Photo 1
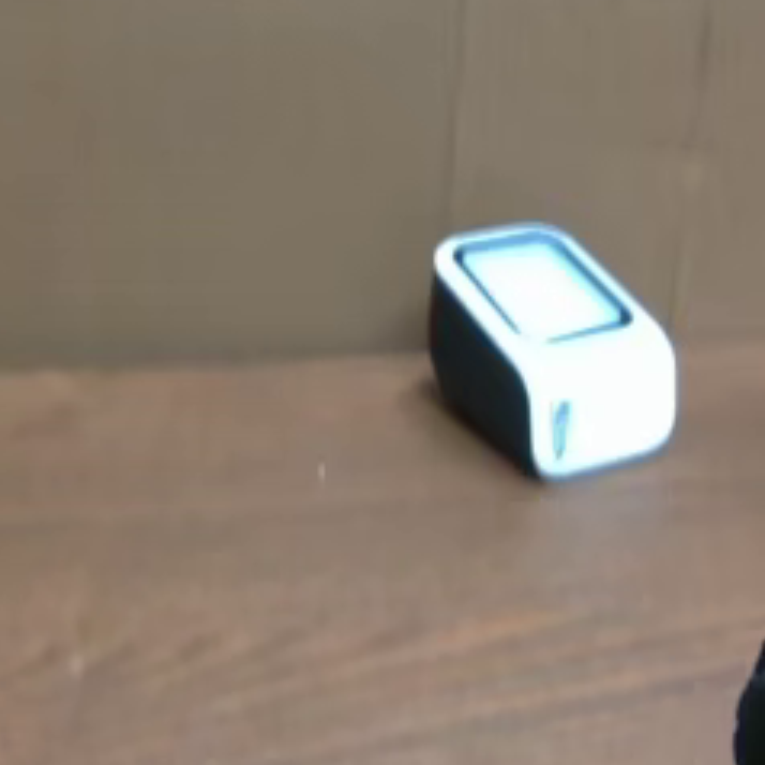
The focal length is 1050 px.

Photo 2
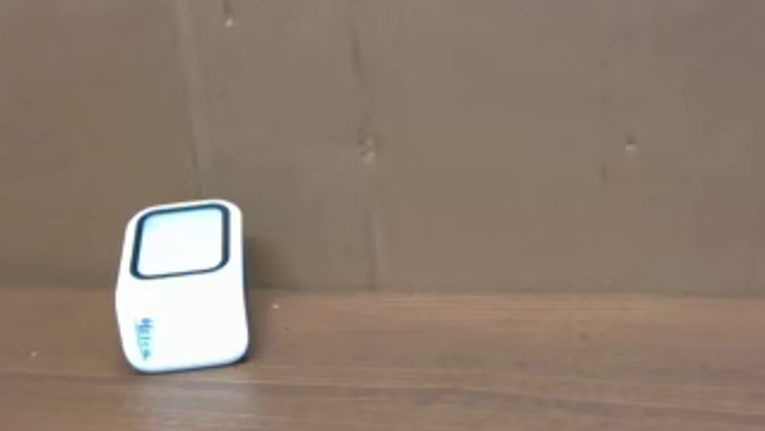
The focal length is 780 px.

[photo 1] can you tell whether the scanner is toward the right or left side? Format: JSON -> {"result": "right"}
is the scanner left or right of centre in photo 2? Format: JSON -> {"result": "left"}
